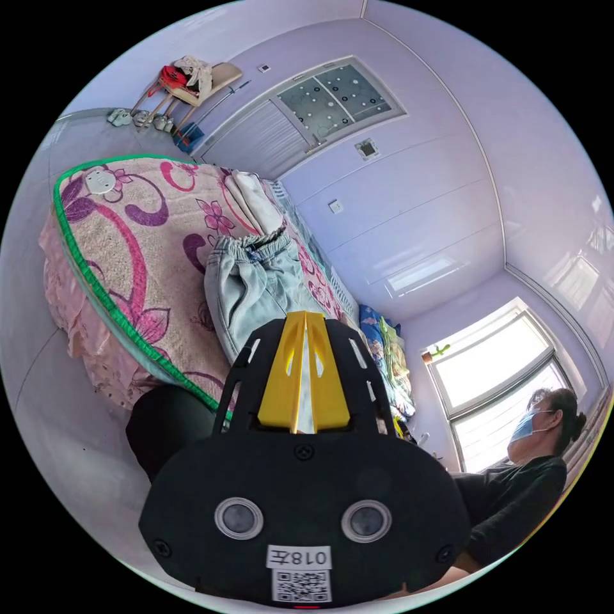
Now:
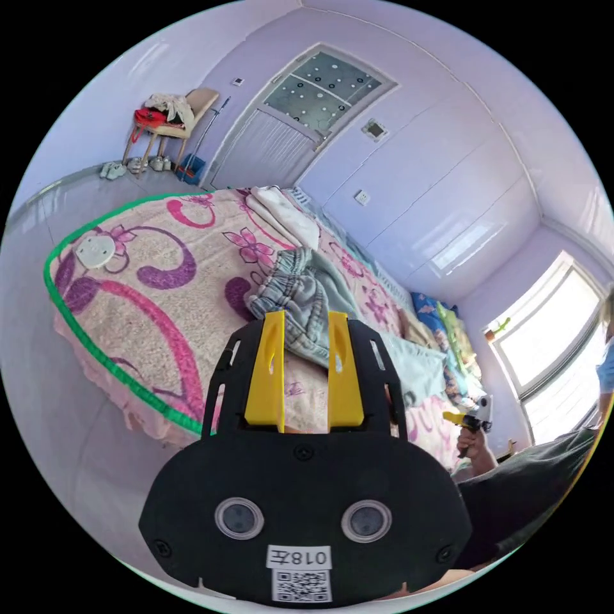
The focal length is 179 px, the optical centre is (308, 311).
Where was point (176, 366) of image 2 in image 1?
[131, 278]
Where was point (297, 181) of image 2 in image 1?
[280, 176]
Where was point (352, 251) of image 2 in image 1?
[310, 251]
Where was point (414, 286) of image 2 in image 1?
[364, 299]
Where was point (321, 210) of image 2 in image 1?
[294, 208]
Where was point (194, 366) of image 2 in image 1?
[144, 282]
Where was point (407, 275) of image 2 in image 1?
[359, 287]
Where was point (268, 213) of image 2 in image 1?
[240, 195]
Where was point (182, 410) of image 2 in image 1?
[124, 312]
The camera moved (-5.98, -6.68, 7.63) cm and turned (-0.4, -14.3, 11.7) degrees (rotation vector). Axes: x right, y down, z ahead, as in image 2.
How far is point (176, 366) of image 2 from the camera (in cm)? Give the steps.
In image 1: (131, 278)
Lens distortion: too large to triangulate
Depth ≈ 17.3 cm
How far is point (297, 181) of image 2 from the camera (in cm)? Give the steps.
In image 1: (280, 176)
Lens distortion: too large to triangulate
Depth ≈ 137.7 cm
